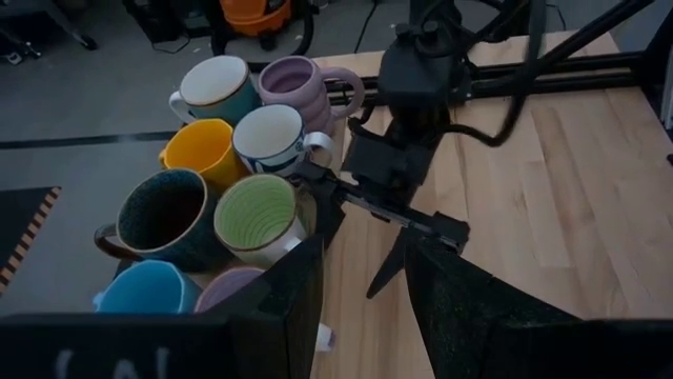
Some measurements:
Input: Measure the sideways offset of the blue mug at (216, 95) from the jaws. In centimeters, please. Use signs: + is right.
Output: -16.0
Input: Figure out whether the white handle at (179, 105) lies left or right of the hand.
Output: left
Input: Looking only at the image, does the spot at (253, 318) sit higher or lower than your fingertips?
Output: Lower.
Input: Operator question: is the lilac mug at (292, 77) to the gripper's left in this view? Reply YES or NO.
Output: YES.
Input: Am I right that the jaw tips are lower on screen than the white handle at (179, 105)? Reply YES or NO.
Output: YES.
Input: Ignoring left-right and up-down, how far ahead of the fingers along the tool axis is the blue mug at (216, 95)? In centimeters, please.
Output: 33.0
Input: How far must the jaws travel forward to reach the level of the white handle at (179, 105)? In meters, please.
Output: 0.375
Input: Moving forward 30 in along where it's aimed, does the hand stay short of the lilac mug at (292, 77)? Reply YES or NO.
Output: NO.
